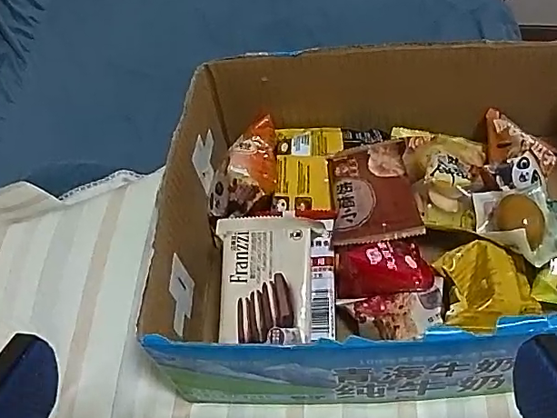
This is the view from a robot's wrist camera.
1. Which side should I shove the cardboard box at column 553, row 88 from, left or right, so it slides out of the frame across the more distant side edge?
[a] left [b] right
b
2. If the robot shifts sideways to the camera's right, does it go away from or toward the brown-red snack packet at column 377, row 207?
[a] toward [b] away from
a
